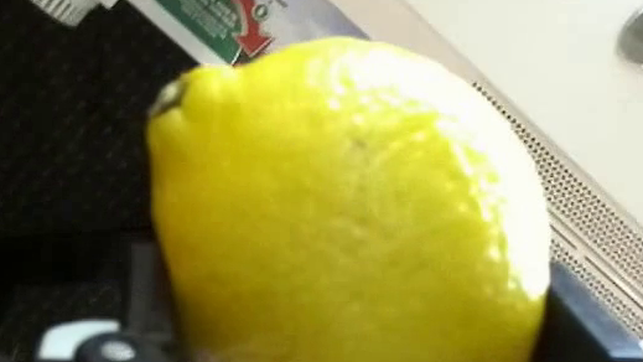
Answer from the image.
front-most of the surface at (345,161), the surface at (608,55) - The surface at (345,161)
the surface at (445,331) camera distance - 5.6 inches
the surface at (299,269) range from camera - 5.4 inches
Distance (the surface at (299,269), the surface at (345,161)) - 0.7 inches
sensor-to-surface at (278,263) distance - 5.5 inches
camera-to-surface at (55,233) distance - 50.0 inches
